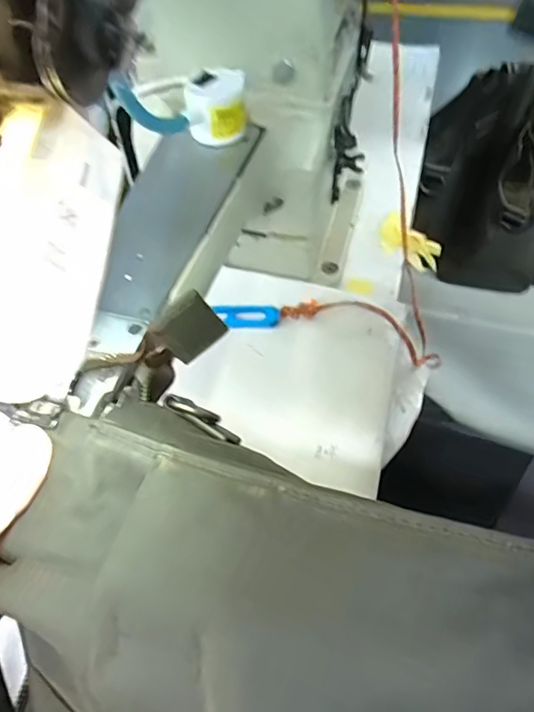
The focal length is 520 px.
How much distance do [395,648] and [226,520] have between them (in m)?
0.060

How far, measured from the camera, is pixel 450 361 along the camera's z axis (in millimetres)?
751

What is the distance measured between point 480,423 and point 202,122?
711mm

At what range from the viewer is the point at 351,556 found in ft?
0.510

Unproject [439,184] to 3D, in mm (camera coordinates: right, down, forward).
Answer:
(203, -202, 609)

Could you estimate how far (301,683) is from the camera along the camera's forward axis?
14.0 cm

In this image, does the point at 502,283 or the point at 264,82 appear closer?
the point at 264,82

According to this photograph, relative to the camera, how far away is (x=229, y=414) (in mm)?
356

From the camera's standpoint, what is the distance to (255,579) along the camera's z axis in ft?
0.500

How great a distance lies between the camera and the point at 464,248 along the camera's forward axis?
66.0cm

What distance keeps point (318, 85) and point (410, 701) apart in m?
0.337

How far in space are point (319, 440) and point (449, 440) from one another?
197 millimetres

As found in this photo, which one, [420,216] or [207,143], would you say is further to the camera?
[420,216]

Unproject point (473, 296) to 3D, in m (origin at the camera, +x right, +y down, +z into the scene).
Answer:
(0.289, -0.083, 0.722)

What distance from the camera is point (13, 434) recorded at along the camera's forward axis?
205mm

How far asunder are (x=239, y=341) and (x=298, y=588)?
263mm

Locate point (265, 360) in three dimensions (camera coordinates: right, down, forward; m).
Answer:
(-0.001, 0.003, 0.395)

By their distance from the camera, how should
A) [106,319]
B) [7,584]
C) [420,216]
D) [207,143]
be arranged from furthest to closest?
[420,216] > [207,143] > [106,319] > [7,584]

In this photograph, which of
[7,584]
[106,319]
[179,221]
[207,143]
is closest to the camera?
[7,584]

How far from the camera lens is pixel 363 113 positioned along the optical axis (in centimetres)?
55.3

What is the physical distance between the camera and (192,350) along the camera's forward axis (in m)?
0.243

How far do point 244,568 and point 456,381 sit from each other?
2.271 feet
